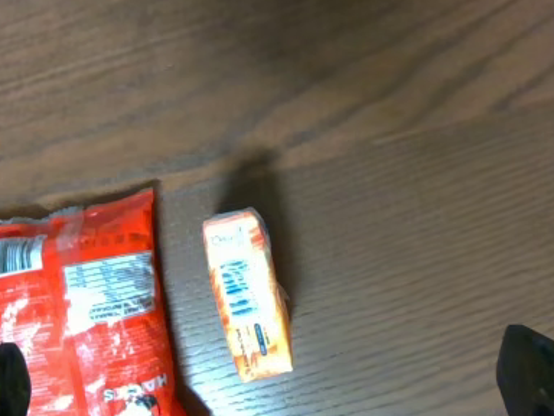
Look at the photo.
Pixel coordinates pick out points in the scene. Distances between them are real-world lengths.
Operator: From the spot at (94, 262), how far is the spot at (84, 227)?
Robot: Straight line: 0.8 in.
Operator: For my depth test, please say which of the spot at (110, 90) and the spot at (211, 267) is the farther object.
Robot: Farther: the spot at (110, 90)
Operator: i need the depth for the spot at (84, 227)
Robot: Approximately 9.4 in.
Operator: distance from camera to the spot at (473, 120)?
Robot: 10.3 in.
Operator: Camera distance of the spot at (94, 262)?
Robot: Around 9.0 in.
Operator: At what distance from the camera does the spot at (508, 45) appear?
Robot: Roughly 10.3 in from the viewpoint.
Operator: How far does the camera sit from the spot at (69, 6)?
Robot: Somewhere near 10.0 in.
